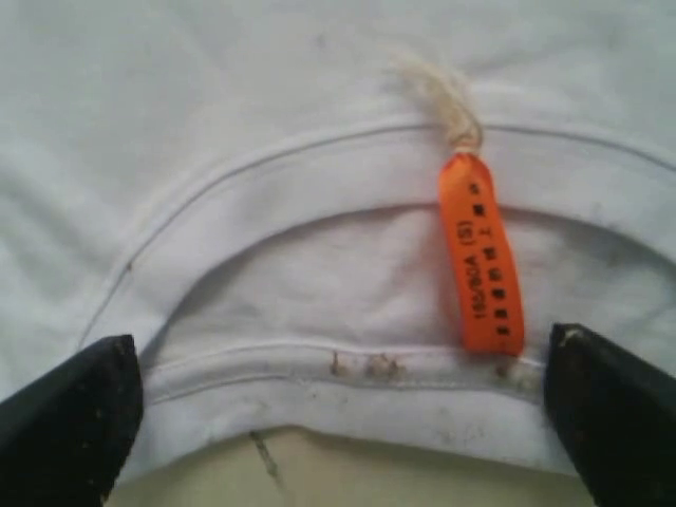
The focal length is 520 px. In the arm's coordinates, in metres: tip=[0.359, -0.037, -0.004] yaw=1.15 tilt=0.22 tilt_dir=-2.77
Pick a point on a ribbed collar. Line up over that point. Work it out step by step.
Ribbed collar: pixel (317, 370)
Spot straight below the gripper: (350, 345)
Gap right in the picture ~ -0.009 m
Gap up in the picture ~ -0.007 m
Picture right, in the arm's axes = (cos(yaw), sin(yaw)) = (cos(1.15), sin(1.15)) = (0.408, 0.913)
Picture up, in the arm's axes = (-sin(yaw), cos(yaw)) = (-0.913, 0.408)
Move = gap right * picture right + gap up * picture up = -0.009 * (0.408, 0.913) + (-0.007) * (-0.913, 0.408) = (0.003, -0.011) m
Goal = tip + move = (0.359, -0.037) + (0.003, -0.011) = (0.362, -0.048) m
Length of the move = sqrt(0.003**2 + (-0.011)**2) = 0.011 m
Lined up already (within 0.02 m)? 0.011 < 0.02, so yes
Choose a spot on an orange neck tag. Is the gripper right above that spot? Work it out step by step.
Orange neck tag: pixel (481, 254)
Spot straight below the gripper: (350, 345)
Gap right in the picture ~ 0.029 m
Gap up in the picture ~ 0.028 m
Picture right, in the arm's axes = (cos(yaw), sin(yaw)) = (cos(1.15), sin(1.15)) = (0.408, 0.913)
Picture up, in the arm's axes = (-sin(yaw), cos(yaw)) = (-0.913, 0.408)
Move = gap right * picture right + gap up * picture up = 0.029 * (0.408, 0.913) + 0.028 * (-0.913, 0.408) = (-0.014, 0.038) m
Goal = tip + move = (0.359, -0.037) + (-0.014, 0.038) = (0.345, 0.001) m
Length of the move = sqrt((-0.014)**2 + 0.038**2) = 0.040 m
Lined up (within 0.02 m)? 0.040 >= 0.02, so no
